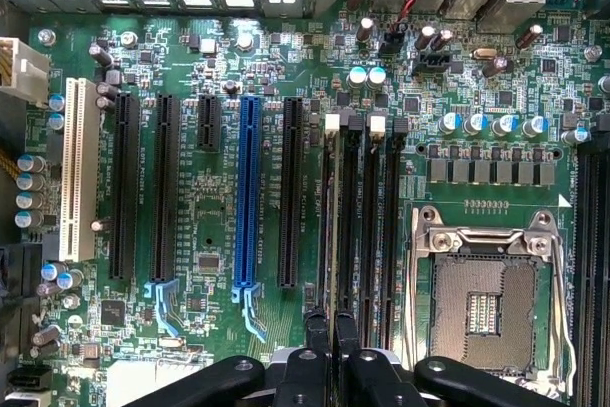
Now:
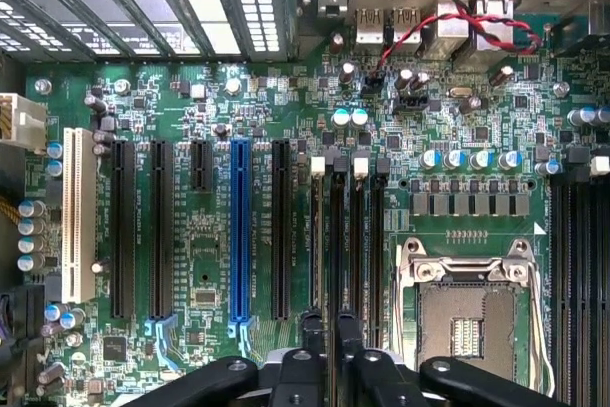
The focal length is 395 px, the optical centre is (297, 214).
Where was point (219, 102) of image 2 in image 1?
[230, 58]
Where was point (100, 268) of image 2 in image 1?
[100, 226]
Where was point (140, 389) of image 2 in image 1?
[138, 356]
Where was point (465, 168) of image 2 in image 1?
[487, 134]
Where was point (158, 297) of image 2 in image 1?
[159, 260]
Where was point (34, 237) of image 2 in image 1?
[33, 193]
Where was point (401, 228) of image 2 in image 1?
[417, 196]
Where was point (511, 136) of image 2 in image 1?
[537, 102]
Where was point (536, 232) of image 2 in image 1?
[561, 204]
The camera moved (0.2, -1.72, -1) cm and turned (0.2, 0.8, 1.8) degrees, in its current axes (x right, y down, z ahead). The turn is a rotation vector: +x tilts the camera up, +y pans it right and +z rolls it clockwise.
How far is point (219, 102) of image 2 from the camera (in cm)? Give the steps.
In image 1: (230, 58)
Lens distortion: small
Without the rotation = (230, 58) rotated by (-0.2, -0.8, -1.8) degrees = (220, 61)
Parallax in y = 61 − 102 = -41 px
Pixels from centre = 61 − 214 = -153 px
Depth = (focal length × move down − pixels from centre × move ahead) ÷ parallax = (395 × (-1.72) − (-153) × (-1)) ÷ (-41) = (-679.4 − 153) ÷ (-41) = -832.4 ÷ (-41) = 20.3 cm
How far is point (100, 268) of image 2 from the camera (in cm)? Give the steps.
In image 1: (100, 226)
Lens distortion: small
Without the rotation = (100, 226) rotated by (-0.2, -0.8, -1.8) degrees = (94, 234)
Parallax in y = 234 − 268 = -34 px
Pixels from centre = 234 − 214 = 20 px
Depth = (focal length × move down − pixels from centre × move ahead) ÷ parallax = (395 × (-1.72) − 20 × (-1)) ÷ (-34) = (-679.4 − (-20)) ÷ (-34) = -659.4 ÷ (-34) = 19.4 cm
